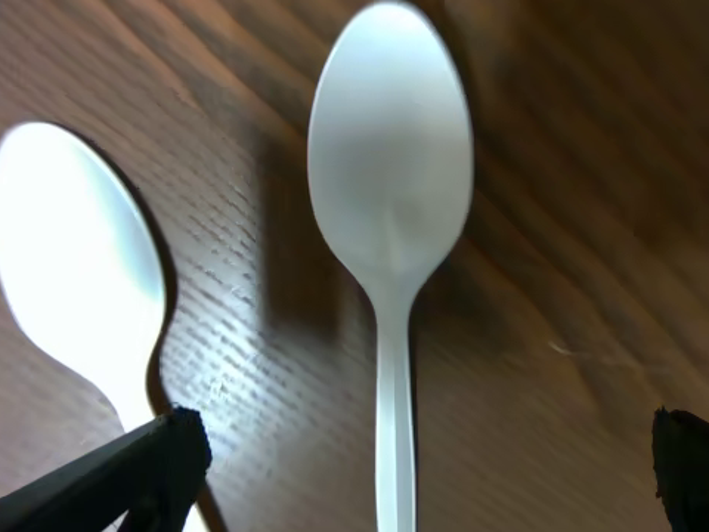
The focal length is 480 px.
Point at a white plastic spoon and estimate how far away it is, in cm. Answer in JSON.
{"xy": [77, 266], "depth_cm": 11.8}
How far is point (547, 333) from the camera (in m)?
0.135
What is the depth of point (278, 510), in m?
0.140
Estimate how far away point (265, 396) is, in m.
0.131
